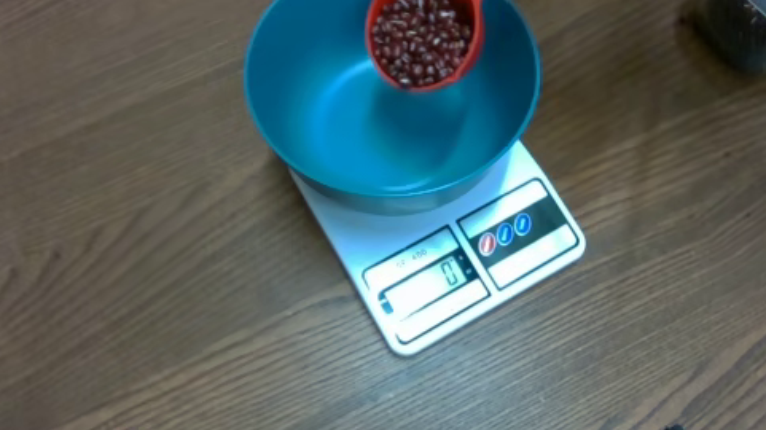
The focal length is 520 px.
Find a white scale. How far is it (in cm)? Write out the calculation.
Location: (440, 263)
Opposite edges: (345, 270), (535, 162)
Apparent size = √((535 - 345)² + (270 - 162)²) = 219 px
Actual size ≈ 15.2 cm
Distance from the camera = focal length × actual size / apparent size = 520 × 15.2 / 219 = 36.1 cm
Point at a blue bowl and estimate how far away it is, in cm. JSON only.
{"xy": [394, 147], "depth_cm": 34.8}
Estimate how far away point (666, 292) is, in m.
0.358
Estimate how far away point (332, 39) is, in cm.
34.6
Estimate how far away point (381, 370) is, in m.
0.341
